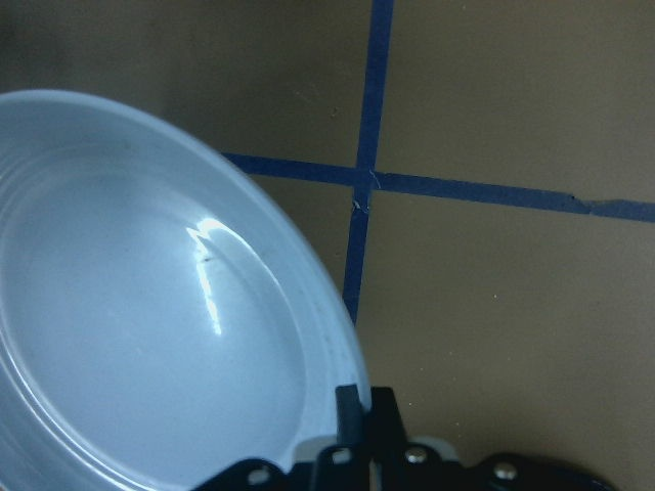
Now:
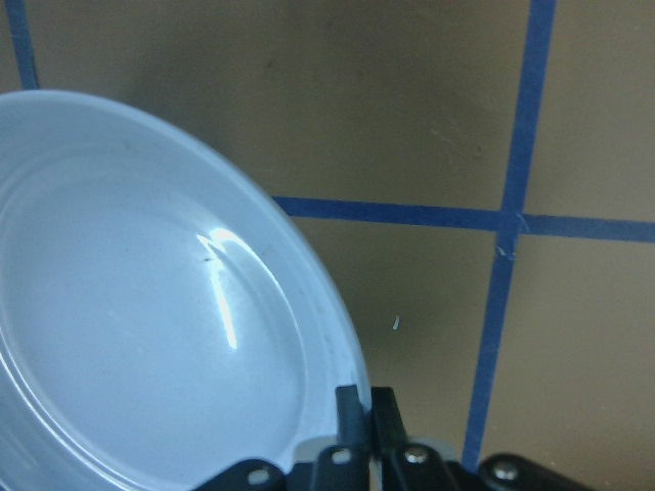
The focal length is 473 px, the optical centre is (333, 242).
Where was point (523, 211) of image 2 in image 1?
[375, 169]
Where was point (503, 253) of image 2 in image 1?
[358, 206]
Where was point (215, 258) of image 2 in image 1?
moved
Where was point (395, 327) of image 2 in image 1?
hidden
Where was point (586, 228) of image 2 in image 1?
[429, 187]
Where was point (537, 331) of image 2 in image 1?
[391, 280]
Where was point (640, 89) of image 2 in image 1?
[468, 63]
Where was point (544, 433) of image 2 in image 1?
[402, 375]
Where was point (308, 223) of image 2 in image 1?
hidden
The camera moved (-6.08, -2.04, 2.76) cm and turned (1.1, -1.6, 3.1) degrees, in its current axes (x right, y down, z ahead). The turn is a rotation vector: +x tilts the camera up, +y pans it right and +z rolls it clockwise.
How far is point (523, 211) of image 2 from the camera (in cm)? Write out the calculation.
Match in image 1: (375, 169)
Lens distortion: small
Corrected for the turn = (375, 169) rotated by (-1.1, 1.6, -3.1) degrees = (384, 176)
Shift in x = 384 - 523 = -139 px
Pixels from centre = 384 - 333 = 51 px
Depth = (focal length × move right - pixels from centre × move ahead) / shift = (473 × (-6.08) - 51 × 2.76) / (-139) = (-2875.84 - 140.76) / (-139) = -3016.6 / (-139) = 21.7 cm
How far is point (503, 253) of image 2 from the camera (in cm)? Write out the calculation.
Match in image 1: (358, 206)
Lens distortion: small
Corrected for the turn = (358, 206) rotated by (-1.1, 1.6, -3.1) degrees = (369, 213)
Shift in x = 369 - 503 = -134 px
Pixels from centre = 369 - 333 = 36 px
Depth = (focal length × move right - pixels from centre × move ahead) / shift = (473 × (-6.08) - 36 × 2.76) / (-134) = (-2875.84 - 99.36) / (-134) = -2975.2 / (-134) = 22.2 cm
